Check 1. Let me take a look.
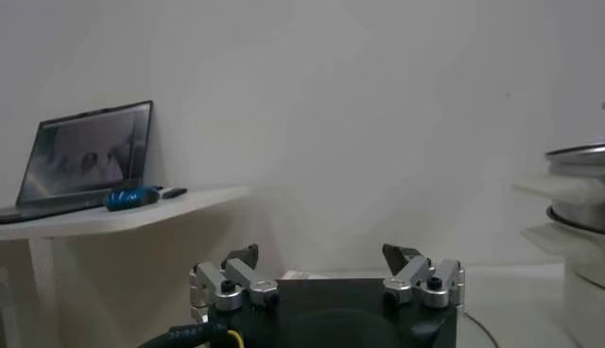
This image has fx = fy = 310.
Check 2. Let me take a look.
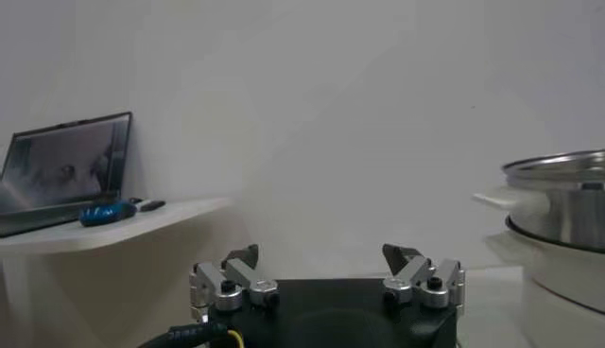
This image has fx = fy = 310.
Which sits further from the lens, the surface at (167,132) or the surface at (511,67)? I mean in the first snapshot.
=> the surface at (167,132)
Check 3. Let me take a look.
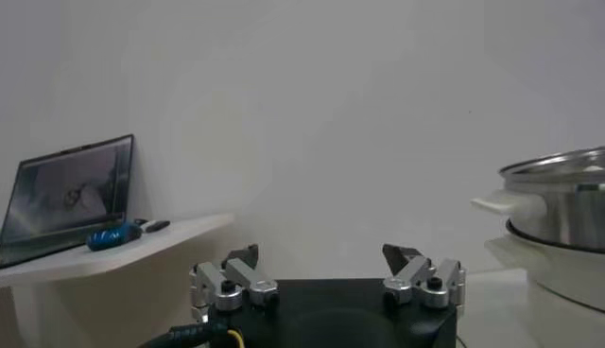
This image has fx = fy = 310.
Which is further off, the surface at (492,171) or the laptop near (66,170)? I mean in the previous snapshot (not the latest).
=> the laptop near (66,170)
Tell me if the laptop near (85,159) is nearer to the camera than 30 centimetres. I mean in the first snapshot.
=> no
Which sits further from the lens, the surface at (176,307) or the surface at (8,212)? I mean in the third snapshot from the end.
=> the surface at (176,307)
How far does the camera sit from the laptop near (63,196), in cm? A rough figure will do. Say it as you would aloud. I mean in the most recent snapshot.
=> seventy-three centimetres
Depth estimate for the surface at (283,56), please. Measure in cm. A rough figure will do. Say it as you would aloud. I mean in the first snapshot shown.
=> sixty-six centimetres
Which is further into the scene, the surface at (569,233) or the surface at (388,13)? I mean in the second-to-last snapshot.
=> the surface at (388,13)
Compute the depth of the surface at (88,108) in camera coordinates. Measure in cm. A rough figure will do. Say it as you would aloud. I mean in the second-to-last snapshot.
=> seventy-six centimetres
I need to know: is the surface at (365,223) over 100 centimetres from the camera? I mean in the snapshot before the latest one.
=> no
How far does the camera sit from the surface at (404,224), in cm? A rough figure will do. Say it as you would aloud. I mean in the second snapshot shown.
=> sixty-five centimetres
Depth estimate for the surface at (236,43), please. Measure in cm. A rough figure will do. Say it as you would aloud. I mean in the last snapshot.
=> seventy centimetres
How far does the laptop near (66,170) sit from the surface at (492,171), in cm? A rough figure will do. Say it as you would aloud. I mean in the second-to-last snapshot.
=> ninety-three centimetres
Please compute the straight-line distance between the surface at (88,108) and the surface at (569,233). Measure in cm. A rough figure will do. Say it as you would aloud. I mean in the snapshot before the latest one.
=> ninety-three centimetres
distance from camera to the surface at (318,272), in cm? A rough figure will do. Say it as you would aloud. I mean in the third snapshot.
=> sixty-nine centimetres
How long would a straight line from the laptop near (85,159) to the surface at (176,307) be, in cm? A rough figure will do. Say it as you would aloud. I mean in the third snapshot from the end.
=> forty-one centimetres
